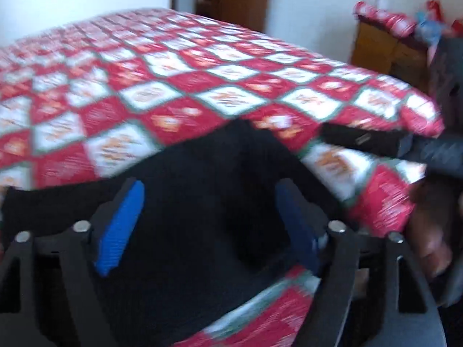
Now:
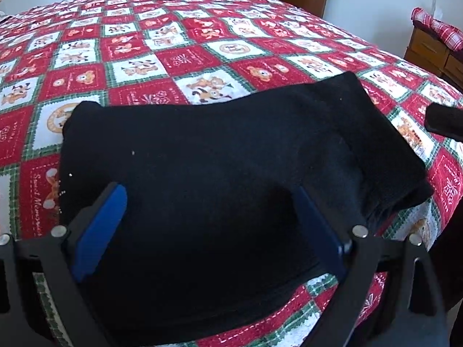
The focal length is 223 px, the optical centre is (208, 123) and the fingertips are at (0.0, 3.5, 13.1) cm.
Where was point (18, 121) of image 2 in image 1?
out of view
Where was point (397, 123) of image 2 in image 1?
[318, 150]
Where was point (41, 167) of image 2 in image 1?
out of view
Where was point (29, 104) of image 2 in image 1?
out of view
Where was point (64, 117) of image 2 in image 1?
out of view
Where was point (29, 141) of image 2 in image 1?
out of view
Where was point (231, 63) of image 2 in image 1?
[141, 115]
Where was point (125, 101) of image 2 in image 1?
[45, 171]
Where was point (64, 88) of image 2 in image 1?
out of view
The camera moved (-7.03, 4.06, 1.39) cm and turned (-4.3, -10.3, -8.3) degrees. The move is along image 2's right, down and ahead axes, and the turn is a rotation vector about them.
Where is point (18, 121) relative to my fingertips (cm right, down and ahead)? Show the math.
Match in image 1: out of view, so can't triangulate
Estimated depth ≈ 18.6 cm
Right of the camera ≈ -21.6 cm
Down from the camera ≈ -0.2 cm
From the fingertips = (right, down, depth) - fingertips = (-21.6, -0.2, 18.6) - (0.0, 3.5, 13.1) = (-21.6, -3.7, 5.5) cm
Between the fingers? no
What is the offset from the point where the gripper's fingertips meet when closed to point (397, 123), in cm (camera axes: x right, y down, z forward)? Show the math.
Match in image 1: (318, 150)
Lens distortion: too large to triangulate
Estimated depth ≈ 21.7 cm
Right of the camera ≈ 25.1 cm
Down from the camera ≈ 0.0 cm
From the fingertips = (right, down, depth) - fingertips = (25.1, 0.0, 21.7) - (0.0, 3.5, 13.1) = (25.1, -3.5, 8.6) cm
Between the fingers? no
